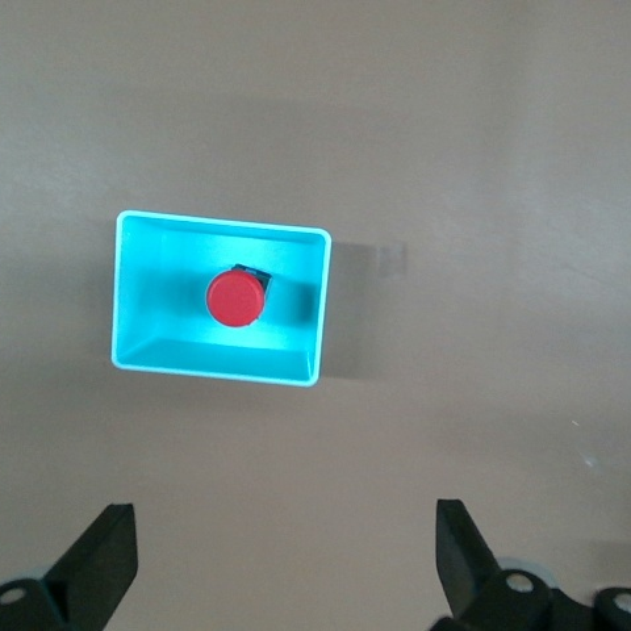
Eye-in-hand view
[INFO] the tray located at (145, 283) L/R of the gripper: left
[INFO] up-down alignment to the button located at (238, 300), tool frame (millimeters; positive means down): -61
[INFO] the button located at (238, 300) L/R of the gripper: left
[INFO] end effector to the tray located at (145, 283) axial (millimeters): 224
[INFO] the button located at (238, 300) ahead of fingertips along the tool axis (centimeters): 18
